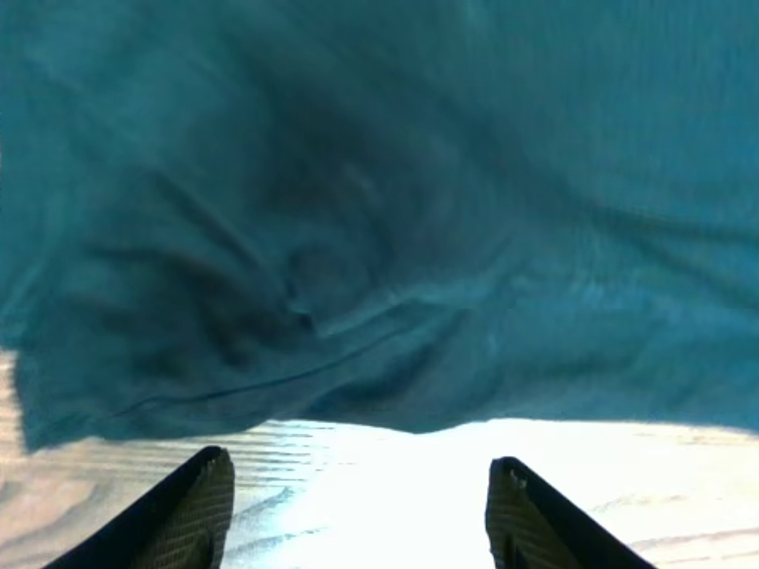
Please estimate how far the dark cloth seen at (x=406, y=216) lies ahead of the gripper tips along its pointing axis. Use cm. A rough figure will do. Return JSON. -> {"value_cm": 8}
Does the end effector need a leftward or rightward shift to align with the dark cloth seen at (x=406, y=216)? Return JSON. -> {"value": "right"}
